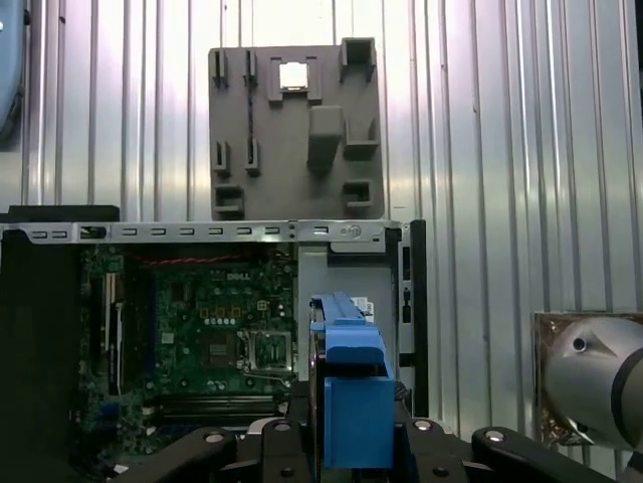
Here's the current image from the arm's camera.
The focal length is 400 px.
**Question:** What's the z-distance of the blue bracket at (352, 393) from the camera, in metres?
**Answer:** That's 0.117 metres.

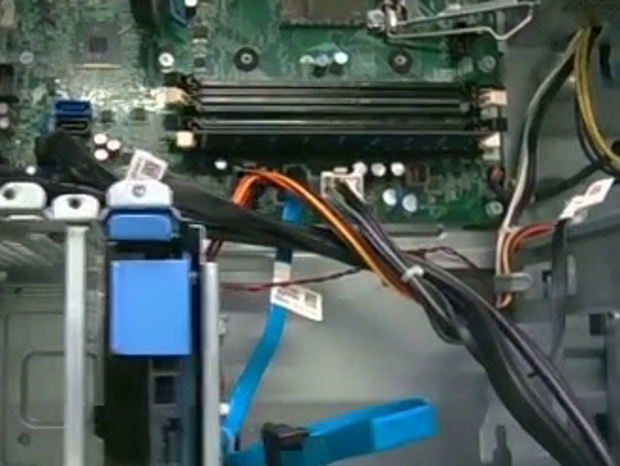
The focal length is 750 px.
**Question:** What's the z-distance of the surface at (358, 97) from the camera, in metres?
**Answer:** That's 0.363 metres.

